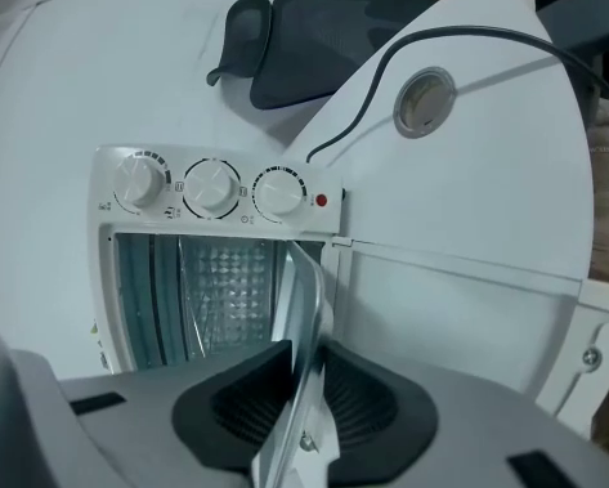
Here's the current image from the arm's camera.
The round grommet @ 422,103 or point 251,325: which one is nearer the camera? The round grommet @ 422,103
